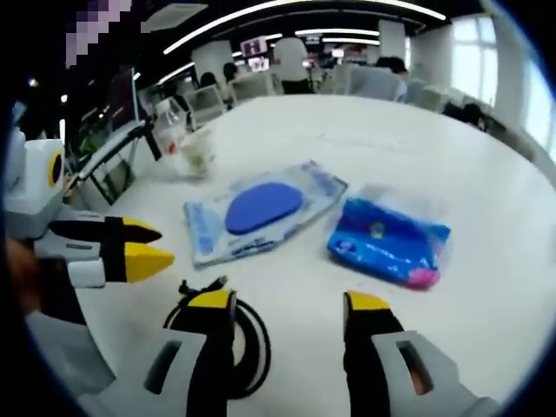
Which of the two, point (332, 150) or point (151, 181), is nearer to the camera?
point (332, 150)

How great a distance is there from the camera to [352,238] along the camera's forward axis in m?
0.189

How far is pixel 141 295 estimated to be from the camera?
0.566 ft

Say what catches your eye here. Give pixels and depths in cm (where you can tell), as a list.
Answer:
- black coiled cable (248, 334)
- blue-and-white wipes pack (261, 208): 24.3 cm
- white round table (486, 174)
- small crumpled blue packet (391, 239): 17.7 cm
- paper cup (198, 154): 30.0 cm
- clear plastic bottle (170, 122)

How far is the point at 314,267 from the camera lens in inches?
7.37

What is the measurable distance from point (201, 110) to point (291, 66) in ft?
4.522

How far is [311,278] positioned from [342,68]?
313.4cm

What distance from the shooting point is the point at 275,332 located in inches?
5.65

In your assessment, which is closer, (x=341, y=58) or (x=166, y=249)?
(x=166, y=249)

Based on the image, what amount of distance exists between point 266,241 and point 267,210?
0.147 feet

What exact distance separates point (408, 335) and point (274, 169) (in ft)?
0.933

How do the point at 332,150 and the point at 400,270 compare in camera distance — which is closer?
the point at 400,270

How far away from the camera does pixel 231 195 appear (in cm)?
27.1

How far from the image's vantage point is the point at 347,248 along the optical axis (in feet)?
0.591

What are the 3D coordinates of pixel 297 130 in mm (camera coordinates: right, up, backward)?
(30, 212, -451)

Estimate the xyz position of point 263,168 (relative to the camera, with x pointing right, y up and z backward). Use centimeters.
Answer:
(-4.2, 7.9, -33.5)

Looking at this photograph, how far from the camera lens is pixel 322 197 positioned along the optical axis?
242mm

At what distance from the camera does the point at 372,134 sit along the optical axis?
40.1 cm
